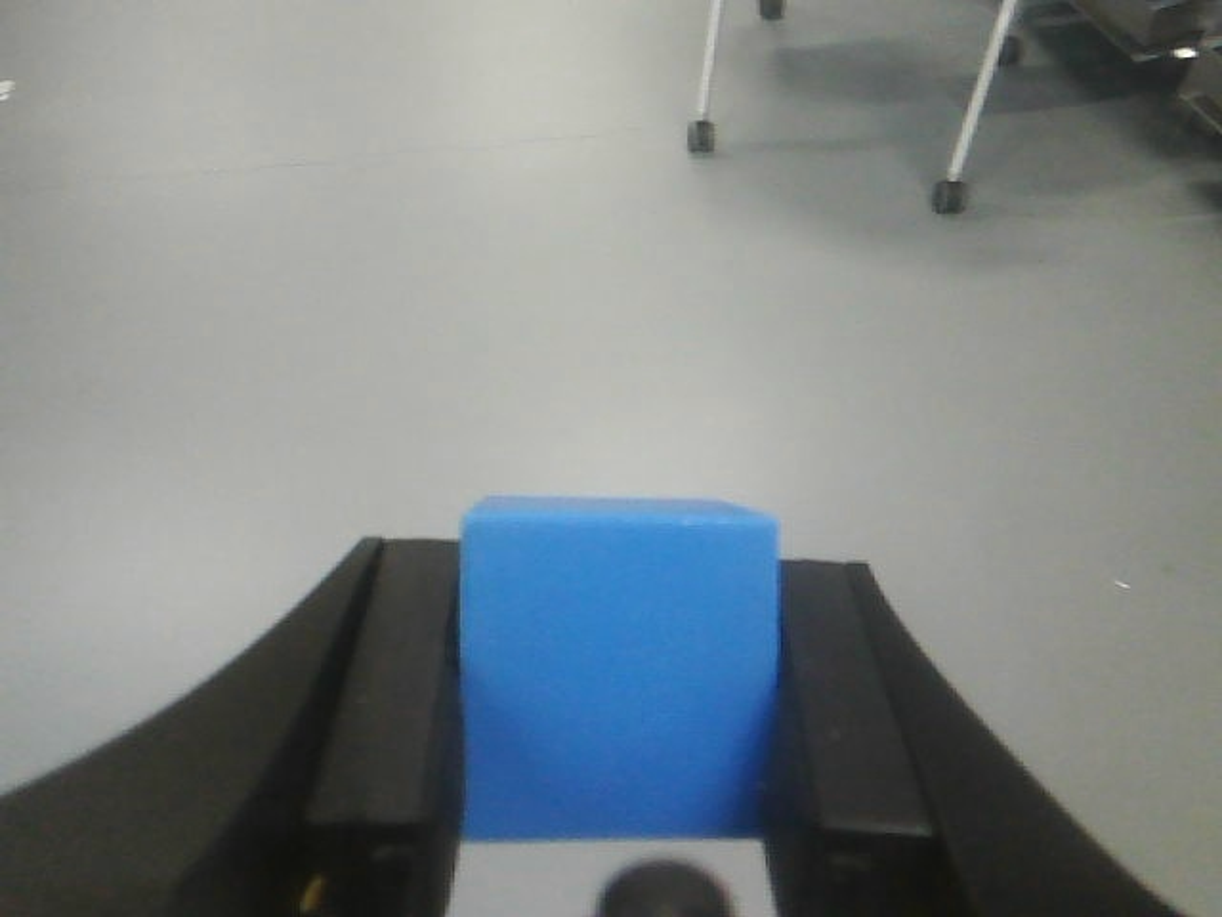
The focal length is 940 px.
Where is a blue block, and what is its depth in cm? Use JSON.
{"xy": [617, 625], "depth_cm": 11.3}
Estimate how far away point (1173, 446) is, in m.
1.317
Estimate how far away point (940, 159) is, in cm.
169.2
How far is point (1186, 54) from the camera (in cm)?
166.3
